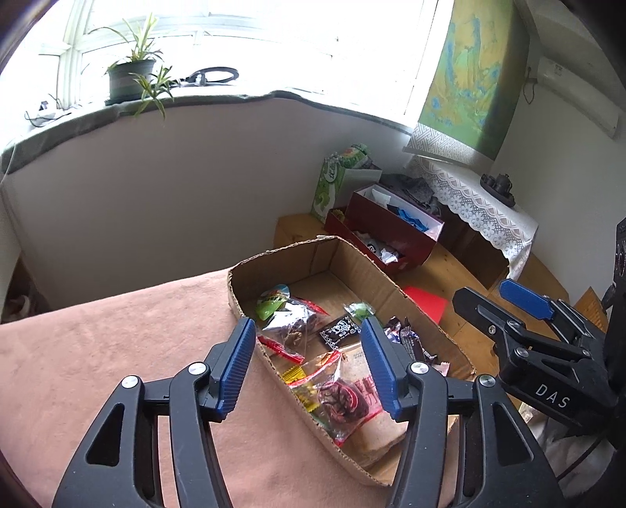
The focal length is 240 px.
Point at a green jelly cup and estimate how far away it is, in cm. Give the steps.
Location: (272, 303)
Opposite edges: (256, 315), (287, 286)
Span in pixels = √((287 - 256)² + (315 - 286)²) = 42 px
Real span ≈ 5.0 cm
Depth = focal length · real span / span in pixels = 240 · 5.0 / 42 = 28.6 cm
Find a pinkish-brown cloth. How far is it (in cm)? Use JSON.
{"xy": [117, 344], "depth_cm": 19.9}
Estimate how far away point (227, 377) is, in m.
0.075
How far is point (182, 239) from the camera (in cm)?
71.3
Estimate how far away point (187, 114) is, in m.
0.470
